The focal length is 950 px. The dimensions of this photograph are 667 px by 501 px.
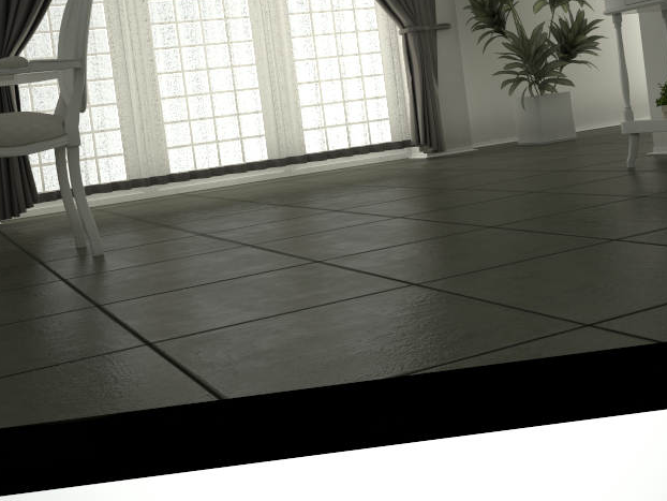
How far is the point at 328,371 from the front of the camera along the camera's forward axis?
5.13 feet

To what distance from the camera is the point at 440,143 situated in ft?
22.1

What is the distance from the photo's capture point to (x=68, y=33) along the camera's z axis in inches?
150

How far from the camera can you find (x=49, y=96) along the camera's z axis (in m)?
5.87

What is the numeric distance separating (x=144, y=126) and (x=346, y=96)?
1421 mm

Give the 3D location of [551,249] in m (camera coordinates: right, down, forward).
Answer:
(0.55, 0.00, 2.40)

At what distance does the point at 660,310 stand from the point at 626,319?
0.07 meters

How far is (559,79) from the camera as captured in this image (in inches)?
265

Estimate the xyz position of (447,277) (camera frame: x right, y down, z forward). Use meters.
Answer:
(0.27, 0.06, 2.22)

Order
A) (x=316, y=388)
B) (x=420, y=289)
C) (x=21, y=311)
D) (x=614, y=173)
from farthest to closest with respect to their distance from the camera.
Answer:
(x=614, y=173), (x=21, y=311), (x=420, y=289), (x=316, y=388)

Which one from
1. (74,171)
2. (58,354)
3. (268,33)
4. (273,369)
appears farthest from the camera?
(268,33)

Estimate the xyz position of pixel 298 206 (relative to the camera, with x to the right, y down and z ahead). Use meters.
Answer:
(-0.16, -0.21, 4.46)

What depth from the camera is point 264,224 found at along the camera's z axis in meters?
3.87

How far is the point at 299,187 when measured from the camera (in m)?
5.67

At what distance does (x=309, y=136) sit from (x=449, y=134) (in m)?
1.15

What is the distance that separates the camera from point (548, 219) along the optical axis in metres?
2.94

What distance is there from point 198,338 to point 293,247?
117 centimetres

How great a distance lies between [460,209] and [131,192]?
135 inches

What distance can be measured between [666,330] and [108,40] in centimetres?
500

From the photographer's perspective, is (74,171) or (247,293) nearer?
(247,293)

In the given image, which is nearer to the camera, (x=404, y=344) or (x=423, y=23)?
(x=404, y=344)

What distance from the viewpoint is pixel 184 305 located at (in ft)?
7.63

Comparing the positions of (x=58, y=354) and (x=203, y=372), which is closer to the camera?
(x=203, y=372)
